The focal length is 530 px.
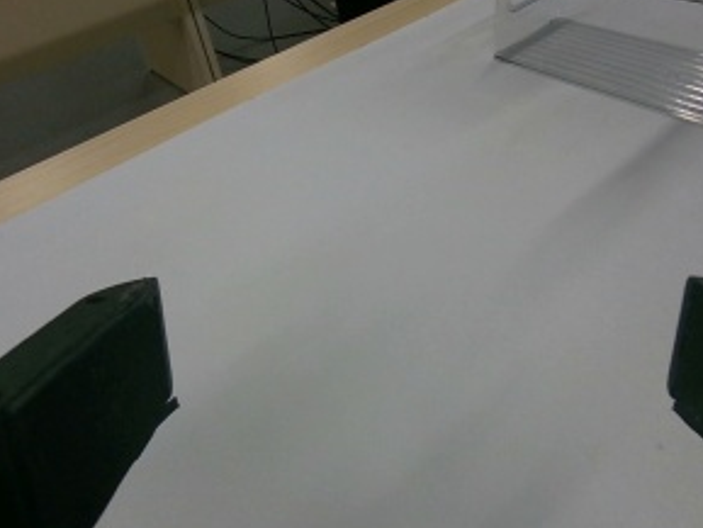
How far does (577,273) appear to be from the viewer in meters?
0.253

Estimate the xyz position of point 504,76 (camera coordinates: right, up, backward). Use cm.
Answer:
(11.7, 14.3, -39.6)

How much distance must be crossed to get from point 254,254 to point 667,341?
0.679ft

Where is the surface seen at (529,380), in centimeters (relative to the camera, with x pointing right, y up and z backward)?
(7.4, -4.8, -21.6)

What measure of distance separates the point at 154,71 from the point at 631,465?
7.195ft

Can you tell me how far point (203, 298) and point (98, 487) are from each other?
0.207 m

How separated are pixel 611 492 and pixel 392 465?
3.08 inches

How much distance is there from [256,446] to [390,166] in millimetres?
192

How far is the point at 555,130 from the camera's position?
34.0 cm

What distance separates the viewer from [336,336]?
0.246 metres

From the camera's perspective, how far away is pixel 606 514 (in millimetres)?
177

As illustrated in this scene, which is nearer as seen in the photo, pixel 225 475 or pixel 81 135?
pixel 225 475

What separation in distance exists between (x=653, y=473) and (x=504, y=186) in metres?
0.173

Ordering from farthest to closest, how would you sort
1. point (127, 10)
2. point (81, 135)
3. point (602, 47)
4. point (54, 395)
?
point (81, 135) → point (127, 10) → point (602, 47) → point (54, 395)

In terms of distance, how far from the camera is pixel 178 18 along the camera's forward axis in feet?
5.205

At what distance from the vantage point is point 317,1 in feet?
5.786

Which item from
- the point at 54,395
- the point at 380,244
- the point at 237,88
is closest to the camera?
the point at 54,395

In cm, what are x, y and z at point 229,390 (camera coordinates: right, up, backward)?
(-5.3, -5.5, -23.4)

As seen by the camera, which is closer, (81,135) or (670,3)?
(670,3)

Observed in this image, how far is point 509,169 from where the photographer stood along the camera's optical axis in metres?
0.318

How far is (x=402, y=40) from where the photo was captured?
1.525 ft

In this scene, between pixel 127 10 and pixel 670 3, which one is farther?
pixel 127 10

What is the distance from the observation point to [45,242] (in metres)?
0.325
